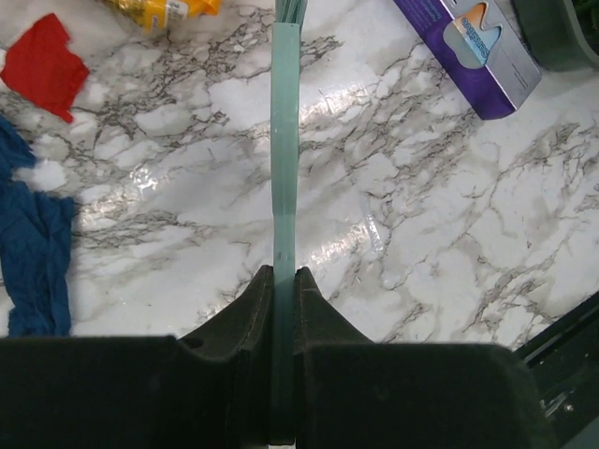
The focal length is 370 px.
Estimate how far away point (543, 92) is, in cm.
40.1
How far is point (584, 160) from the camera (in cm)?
43.1
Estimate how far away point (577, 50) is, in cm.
33.8
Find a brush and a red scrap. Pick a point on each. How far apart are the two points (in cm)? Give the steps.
Brush: at (285, 168), depth: about 12.6 cm
Red scrap: at (42, 70), depth: about 24.9 cm
Gap across the image: about 19.4 cm
Depth gap = 24.9 - 12.6 = 12.3 cm
Distance = sqrt(gap across the image^2 + depth gap^2) = sqrt(19.4^2 + 12.3^2) = 23.0 cm
